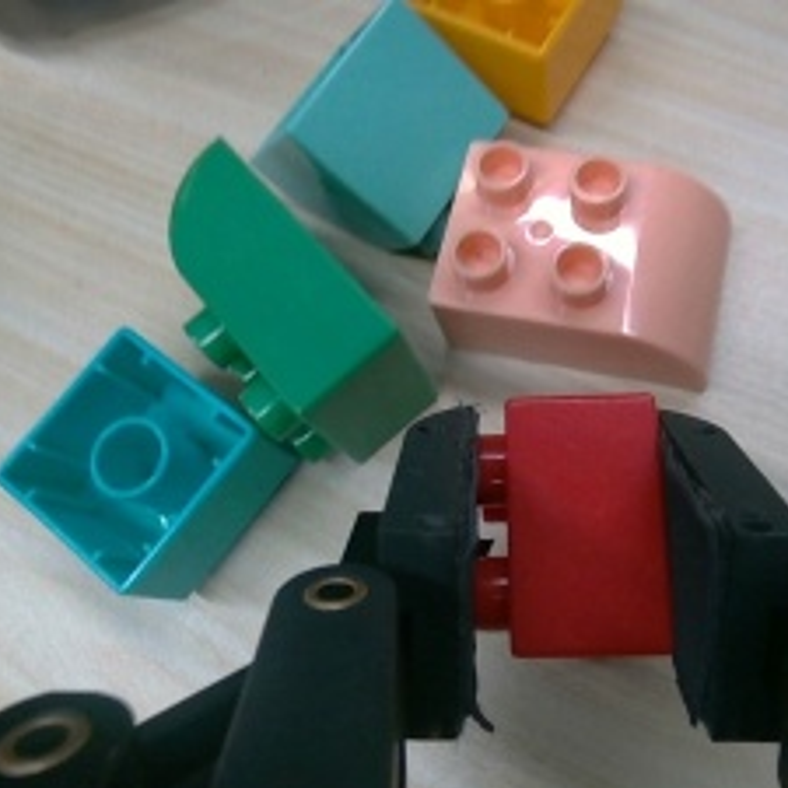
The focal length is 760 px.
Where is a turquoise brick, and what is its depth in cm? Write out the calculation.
Position in the image: (145, 467)
Endpoints: (60, 396), (229, 544)
Size in the image = √((229 - 60)² + (544 - 396)²) = 225 px
True size ≈ 3.6 cm
Depth = focal length · true size / size in the image = 760 · 3.6 / 225 = 12.2 cm
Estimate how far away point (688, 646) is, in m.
0.085
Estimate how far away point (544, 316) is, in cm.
12.0
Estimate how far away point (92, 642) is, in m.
0.135
